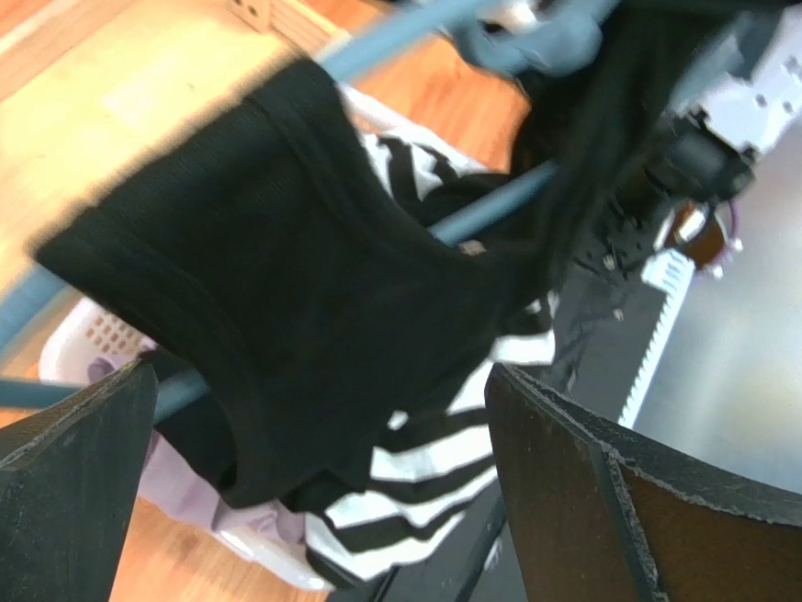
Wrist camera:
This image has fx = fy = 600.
**Pushing the white basket @ <92, 335> from its right side in the image, would it travel toward the edge or the middle of the photo?**
The edge.

**To push the lilac garment @ <174, 490> aside, should the gripper travel along the left or right part of the frame?**
Left.

